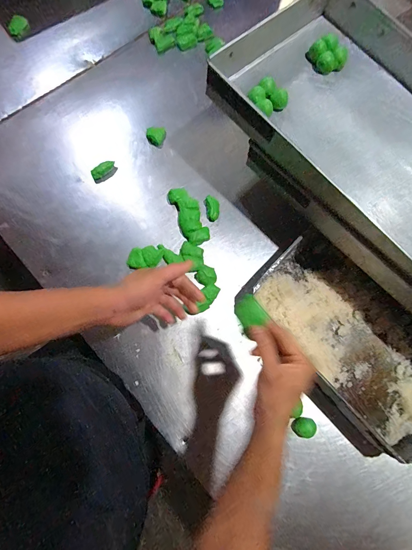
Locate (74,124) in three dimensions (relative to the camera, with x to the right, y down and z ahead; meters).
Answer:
(-0.310, -0.353, 0.678)

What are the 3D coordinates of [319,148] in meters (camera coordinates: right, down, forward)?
(0.211, -0.235, 0.534)

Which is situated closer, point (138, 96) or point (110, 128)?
point (110, 128)

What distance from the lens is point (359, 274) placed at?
21.62 inches

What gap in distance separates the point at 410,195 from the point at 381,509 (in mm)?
542

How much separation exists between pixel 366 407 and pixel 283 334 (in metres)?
0.286

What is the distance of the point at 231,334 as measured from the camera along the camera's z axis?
1.787 ft

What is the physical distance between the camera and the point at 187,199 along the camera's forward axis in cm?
60.6

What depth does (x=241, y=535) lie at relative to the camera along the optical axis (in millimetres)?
307

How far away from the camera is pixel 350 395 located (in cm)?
51.6

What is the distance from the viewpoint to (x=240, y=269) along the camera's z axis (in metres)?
0.583

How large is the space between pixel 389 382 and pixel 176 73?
85.2cm

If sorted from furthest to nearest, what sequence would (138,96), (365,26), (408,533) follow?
(138,96), (365,26), (408,533)

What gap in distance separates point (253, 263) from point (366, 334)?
0.837 feet

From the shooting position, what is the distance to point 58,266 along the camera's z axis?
0.587 meters

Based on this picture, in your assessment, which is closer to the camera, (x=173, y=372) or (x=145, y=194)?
(x=173, y=372)

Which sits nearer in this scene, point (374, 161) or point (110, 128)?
point (374, 161)

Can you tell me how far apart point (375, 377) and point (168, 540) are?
42.5 cm

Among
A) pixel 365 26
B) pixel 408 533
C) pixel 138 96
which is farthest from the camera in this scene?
pixel 138 96

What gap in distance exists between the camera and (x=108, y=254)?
0.599 metres

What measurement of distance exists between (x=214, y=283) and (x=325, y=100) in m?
0.416

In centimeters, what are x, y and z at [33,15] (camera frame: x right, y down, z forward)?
(-60.2, -90.5, 100.2)

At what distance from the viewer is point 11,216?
0.615 meters
